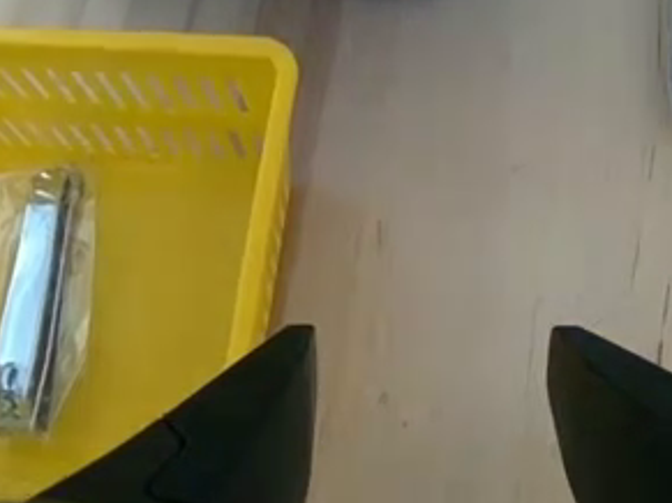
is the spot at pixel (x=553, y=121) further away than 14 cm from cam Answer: Yes
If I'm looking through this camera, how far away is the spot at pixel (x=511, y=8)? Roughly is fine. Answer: 23 cm or so.
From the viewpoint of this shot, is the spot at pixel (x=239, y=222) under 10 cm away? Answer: No
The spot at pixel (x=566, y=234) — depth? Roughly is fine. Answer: 20 cm, roughly.
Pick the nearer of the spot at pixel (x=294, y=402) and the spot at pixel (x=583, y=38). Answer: It's the spot at pixel (x=294, y=402).
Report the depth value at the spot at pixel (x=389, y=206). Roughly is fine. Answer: The camera is 22 cm from the spot at pixel (x=389, y=206).
